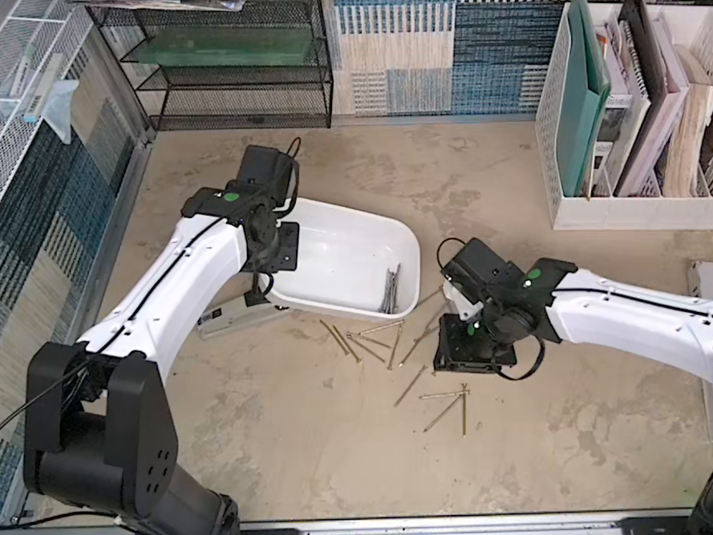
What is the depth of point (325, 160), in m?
1.17
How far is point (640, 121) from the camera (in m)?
0.88
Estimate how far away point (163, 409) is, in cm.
46.0
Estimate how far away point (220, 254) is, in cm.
57.0
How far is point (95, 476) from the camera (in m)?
0.45
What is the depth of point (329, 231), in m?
0.97
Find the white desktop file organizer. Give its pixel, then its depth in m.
(637, 106), 0.894 m
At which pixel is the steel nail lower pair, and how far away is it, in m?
(464, 389), 0.886 m
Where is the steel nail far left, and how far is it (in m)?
(322, 322), 0.950 m
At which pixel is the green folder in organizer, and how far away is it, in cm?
(583, 94), 83.3 cm
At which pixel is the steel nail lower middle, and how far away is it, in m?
(419, 374), 0.904 m
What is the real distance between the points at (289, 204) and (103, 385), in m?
0.32
